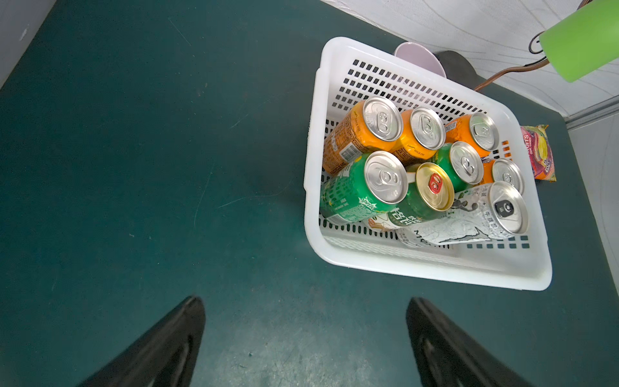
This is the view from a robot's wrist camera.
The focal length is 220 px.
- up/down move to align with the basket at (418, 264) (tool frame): Down by 3 inches.
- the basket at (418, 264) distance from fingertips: 7 inches.
